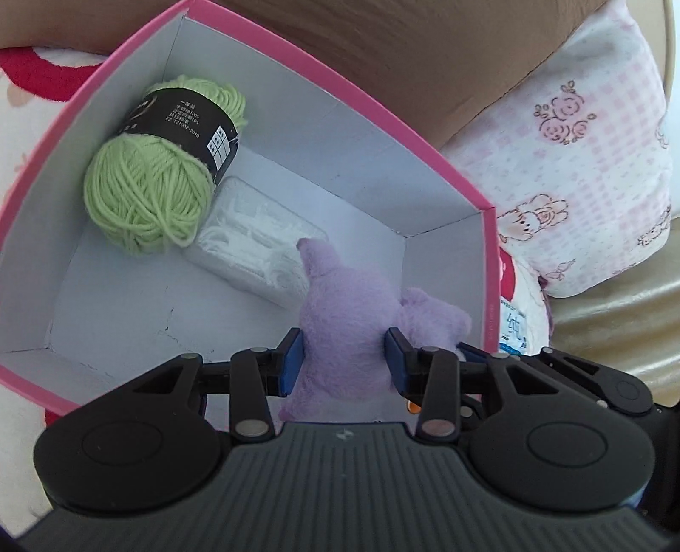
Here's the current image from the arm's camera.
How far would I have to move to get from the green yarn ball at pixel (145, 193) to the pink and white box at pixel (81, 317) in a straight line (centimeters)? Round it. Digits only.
10
